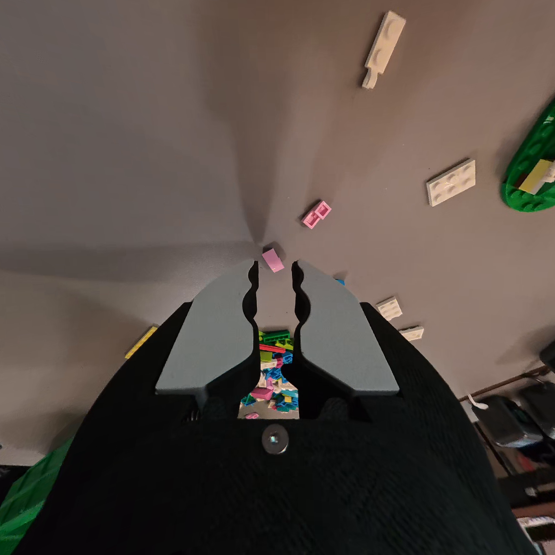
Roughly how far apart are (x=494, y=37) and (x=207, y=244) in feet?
0.53

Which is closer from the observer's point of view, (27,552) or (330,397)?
(27,552)

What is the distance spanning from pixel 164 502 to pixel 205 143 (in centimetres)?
12.4

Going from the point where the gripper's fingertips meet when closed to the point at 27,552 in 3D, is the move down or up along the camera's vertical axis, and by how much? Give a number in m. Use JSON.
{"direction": "down", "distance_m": 0.055}

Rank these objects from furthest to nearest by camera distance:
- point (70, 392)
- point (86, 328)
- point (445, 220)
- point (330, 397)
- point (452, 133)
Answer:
1. point (70, 392)
2. point (86, 328)
3. point (445, 220)
4. point (452, 133)
5. point (330, 397)

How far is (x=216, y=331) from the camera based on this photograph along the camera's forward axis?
0.266 feet

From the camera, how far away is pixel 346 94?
10.3cm

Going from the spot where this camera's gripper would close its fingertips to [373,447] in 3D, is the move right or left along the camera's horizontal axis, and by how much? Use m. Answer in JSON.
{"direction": "right", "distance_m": 0.021}

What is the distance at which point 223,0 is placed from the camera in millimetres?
82

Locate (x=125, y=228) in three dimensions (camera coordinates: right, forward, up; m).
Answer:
(-0.086, 0.131, 0.027)

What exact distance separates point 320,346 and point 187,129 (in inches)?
4.27

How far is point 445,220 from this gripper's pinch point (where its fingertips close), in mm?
114

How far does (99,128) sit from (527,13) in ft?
0.60

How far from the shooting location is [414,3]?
0.09 meters

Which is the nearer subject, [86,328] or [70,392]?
[86,328]

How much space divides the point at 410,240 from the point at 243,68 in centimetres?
13.8

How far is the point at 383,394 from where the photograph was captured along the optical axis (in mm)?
63

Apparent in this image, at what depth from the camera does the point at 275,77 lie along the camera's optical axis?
0.10 meters

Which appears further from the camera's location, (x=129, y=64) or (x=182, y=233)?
(x=182, y=233)

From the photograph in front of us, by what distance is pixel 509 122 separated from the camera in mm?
119

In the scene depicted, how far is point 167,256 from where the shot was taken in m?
0.15

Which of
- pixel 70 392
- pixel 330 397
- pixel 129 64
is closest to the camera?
pixel 330 397

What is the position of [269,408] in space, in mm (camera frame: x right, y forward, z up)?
(-10, 317, -179)

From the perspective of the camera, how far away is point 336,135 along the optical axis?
11.3 centimetres

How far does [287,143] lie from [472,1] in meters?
0.08

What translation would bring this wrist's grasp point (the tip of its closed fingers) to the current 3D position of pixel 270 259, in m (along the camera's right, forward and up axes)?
(-0.004, 0.007, 0.004)

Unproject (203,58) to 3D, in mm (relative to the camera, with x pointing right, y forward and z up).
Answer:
(-29, 91, 85)
